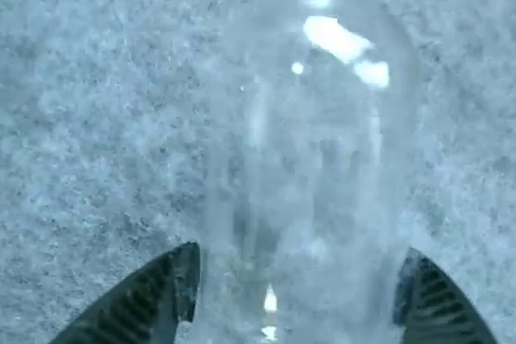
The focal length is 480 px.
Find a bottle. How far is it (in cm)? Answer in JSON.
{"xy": [313, 85], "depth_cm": 16.5}
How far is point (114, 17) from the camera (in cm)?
19.3
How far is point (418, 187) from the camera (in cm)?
19.3
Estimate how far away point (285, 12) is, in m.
0.170
